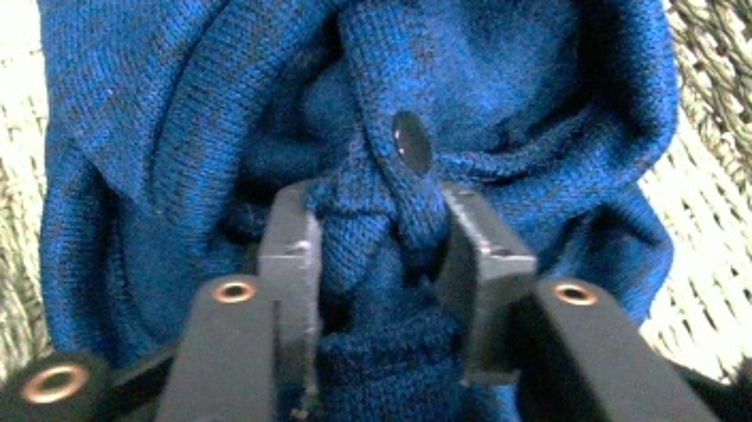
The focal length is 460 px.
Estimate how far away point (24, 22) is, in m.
0.19
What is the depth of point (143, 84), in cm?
9.2
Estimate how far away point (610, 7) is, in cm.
8.7
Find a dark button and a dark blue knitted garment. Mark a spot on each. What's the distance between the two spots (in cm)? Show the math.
Dark button: pixel (412, 139), depth ≈ 9.0 cm
Dark blue knitted garment: pixel (246, 52), depth ≈ 8.7 cm
Offset across the image ≈ 3.6 cm
Depth offset = 9.0 − 8.7 = 0.3 cm
Distance = √(offset across the image² + depth offset²) = √(3.6² + 0.3²) = 3.6 cm
